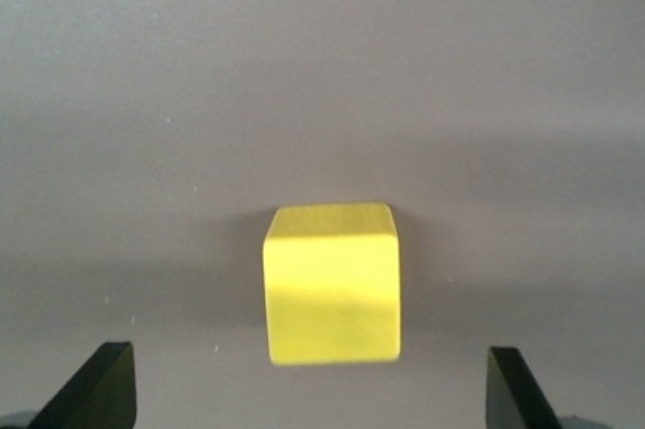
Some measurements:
Where in the image do you see the block, and how far from the camera (in cm)? Not visible? Then just say 'absent'. Answer: 332,302, 21.9 centimeters
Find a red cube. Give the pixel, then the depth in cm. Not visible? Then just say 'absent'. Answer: absent
